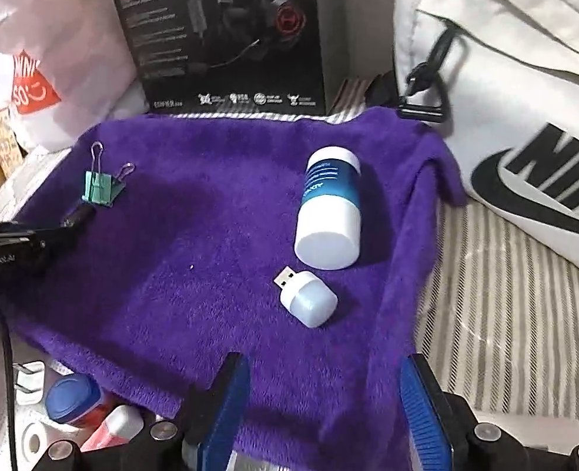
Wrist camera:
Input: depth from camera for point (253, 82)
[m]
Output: roughly 0.325 m
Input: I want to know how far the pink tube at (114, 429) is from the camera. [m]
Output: roughly 0.142 m
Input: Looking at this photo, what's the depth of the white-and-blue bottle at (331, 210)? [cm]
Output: roughly 19.4 cm
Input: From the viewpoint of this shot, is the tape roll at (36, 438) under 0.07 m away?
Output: no
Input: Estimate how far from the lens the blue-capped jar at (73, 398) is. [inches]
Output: roughly 5.9 in
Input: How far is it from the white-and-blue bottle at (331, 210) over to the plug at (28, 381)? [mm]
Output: roughly 212 mm
